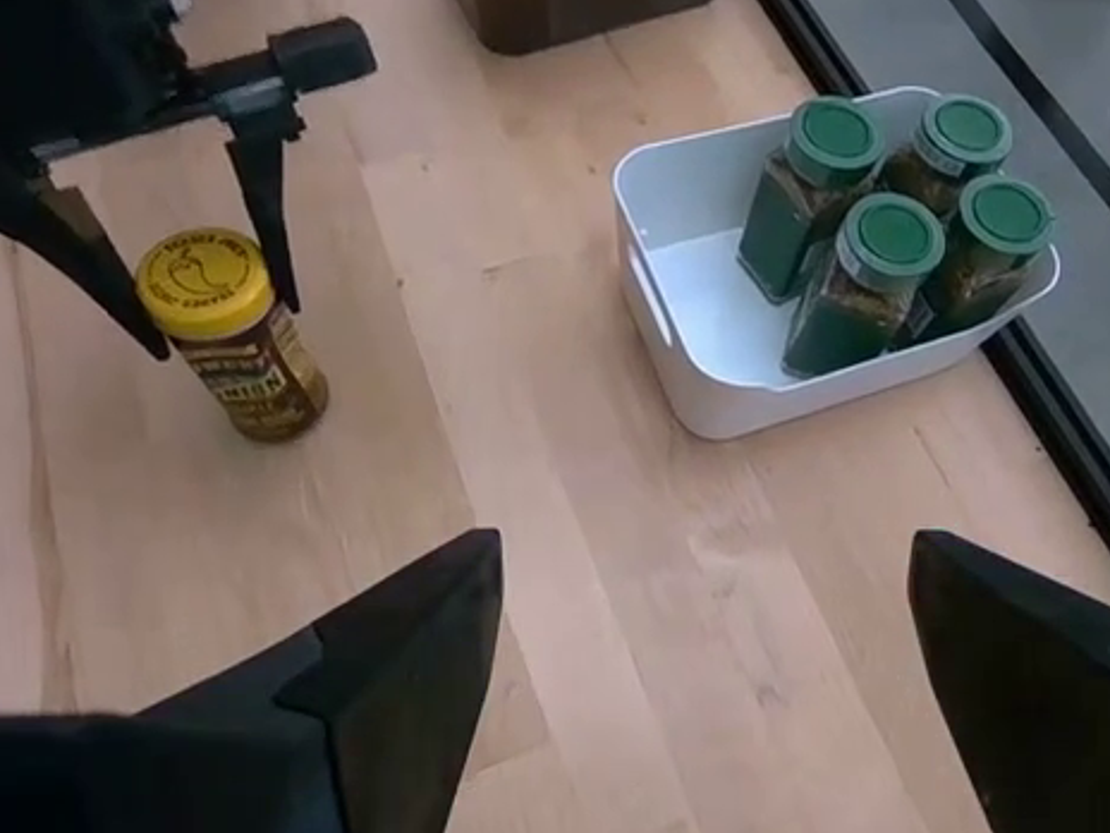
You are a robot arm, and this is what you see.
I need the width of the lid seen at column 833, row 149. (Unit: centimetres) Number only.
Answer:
4.4
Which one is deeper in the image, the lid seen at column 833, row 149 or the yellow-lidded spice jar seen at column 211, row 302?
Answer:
lid
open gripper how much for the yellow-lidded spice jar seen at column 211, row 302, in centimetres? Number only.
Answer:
4.2
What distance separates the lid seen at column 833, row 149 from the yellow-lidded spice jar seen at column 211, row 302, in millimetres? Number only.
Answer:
270
